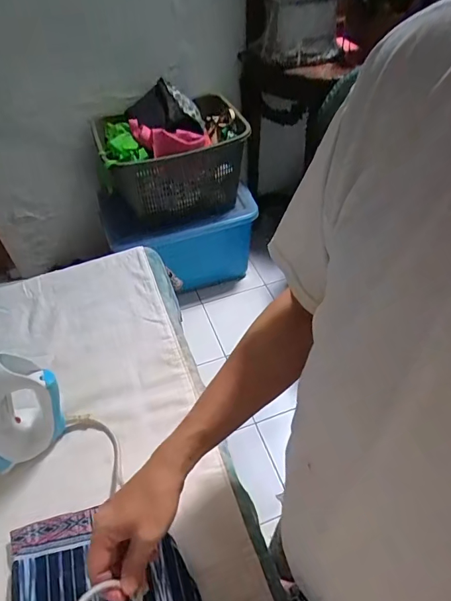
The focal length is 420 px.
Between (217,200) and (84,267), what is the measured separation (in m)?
0.853

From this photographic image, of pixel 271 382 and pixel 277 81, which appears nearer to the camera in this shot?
pixel 271 382

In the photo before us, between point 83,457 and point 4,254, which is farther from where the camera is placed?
point 4,254

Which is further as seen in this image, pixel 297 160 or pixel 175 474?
pixel 297 160

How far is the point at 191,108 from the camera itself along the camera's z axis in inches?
55.61

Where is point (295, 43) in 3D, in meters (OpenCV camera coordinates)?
(0.227, -0.841, 1.392)

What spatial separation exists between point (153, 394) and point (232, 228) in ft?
3.501

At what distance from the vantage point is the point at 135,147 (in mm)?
1331

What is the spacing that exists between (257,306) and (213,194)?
52.5cm

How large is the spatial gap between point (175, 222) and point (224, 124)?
396 mm

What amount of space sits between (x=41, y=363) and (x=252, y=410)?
40.9 cm

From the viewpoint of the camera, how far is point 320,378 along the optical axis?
1.046 feet

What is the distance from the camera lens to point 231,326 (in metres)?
1.821

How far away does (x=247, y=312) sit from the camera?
183.2cm

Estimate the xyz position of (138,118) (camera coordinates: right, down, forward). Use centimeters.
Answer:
(-28.2, -58.9, 137.3)

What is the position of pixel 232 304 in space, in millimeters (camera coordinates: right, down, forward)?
(31, 16, 1809)

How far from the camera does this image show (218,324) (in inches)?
70.66

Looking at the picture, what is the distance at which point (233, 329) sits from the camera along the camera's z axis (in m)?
1.822

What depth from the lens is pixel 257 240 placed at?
1728 mm

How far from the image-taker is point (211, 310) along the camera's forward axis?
1.778 meters

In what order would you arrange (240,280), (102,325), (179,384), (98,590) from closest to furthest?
(98,590) → (179,384) → (102,325) → (240,280)

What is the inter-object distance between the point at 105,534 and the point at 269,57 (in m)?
1.438

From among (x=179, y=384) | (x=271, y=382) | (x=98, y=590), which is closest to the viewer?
(x=98, y=590)
